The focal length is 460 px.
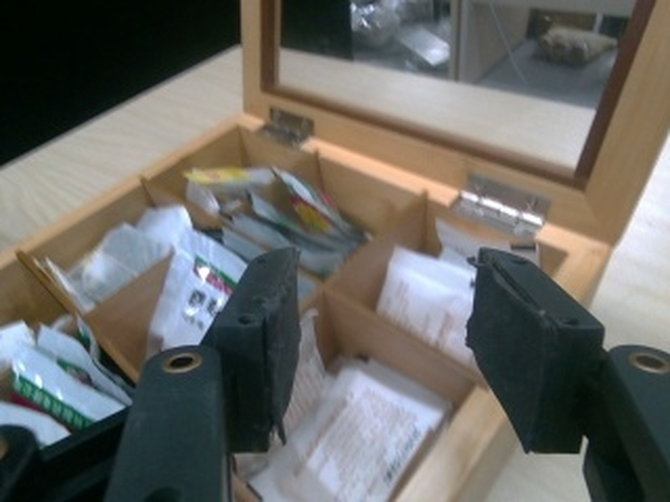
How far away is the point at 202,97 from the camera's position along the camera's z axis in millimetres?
489

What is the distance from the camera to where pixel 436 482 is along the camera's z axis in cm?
12.2

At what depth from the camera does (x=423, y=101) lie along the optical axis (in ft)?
0.723

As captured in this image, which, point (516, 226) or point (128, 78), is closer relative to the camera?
point (516, 226)

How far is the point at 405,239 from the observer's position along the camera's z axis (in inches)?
8.14

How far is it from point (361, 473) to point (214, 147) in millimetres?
202

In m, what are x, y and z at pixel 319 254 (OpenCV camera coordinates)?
(-0.006, 0.001, 0.184)

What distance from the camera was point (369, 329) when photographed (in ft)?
0.562

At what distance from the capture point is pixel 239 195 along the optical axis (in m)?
0.252

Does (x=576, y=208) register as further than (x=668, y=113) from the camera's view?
Yes

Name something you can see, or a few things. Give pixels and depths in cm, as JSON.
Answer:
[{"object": "packets", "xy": [405, 300], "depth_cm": 19.7}]

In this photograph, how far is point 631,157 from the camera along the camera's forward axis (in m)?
0.159

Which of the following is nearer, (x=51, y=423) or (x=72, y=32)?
(x=51, y=423)

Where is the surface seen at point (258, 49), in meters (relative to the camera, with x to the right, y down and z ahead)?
(-0.044, -0.118, 0.266)

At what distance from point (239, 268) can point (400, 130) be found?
0.103m

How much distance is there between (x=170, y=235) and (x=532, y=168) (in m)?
0.165

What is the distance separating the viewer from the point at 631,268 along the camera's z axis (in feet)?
0.831

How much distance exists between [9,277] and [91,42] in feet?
2.278
